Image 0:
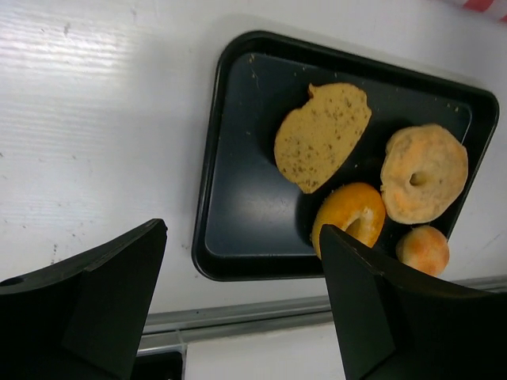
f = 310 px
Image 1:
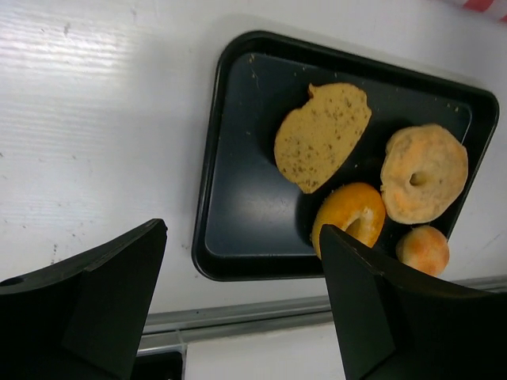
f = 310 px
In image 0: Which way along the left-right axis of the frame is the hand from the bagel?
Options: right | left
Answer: left
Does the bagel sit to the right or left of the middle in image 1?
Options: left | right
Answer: right
